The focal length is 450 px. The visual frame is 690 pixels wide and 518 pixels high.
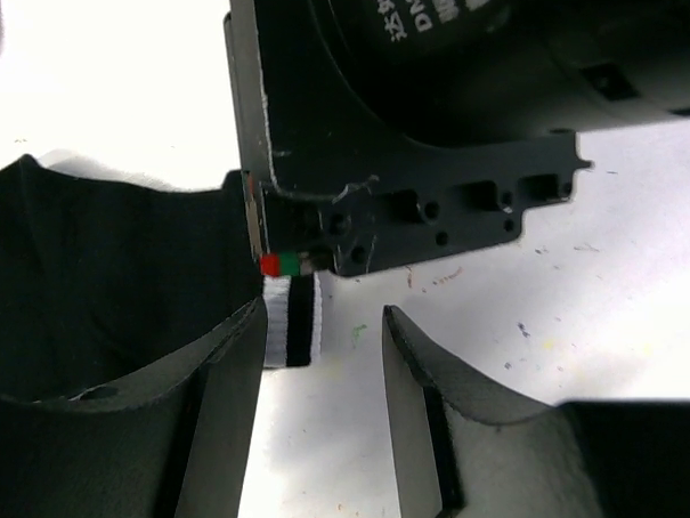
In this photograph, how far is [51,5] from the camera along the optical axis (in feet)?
0.626

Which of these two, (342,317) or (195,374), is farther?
(342,317)

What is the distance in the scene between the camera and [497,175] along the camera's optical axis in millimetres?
90

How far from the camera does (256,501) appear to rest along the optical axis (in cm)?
18.1

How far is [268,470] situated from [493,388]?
0.438ft

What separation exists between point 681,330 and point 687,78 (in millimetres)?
187

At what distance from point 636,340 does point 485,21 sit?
18.5 cm

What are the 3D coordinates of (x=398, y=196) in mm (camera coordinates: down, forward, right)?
(-12, 84, 10)

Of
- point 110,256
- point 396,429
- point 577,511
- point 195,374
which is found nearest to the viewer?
point 577,511

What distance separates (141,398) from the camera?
70 millimetres

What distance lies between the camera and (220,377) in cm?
9.5

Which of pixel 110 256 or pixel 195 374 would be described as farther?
pixel 110 256

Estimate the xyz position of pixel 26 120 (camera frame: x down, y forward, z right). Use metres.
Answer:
(-0.059, 0.188, -0.136)

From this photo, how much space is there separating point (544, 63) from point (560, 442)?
39 millimetres

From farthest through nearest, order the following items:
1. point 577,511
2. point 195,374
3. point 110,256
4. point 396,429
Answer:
point 110,256 → point 396,429 → point 195,374 → point 577,511

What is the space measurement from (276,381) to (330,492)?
0.050 m

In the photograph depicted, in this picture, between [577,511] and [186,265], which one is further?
[186,265]

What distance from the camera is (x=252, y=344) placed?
125 millimetres

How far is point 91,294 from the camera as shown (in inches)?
7.05

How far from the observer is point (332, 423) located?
0.183 meters

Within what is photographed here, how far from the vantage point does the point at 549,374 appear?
0.609ft

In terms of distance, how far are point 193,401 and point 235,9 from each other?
0.218 feet

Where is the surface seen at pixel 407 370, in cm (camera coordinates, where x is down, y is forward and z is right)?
(2.3, 9.1, 1.3)
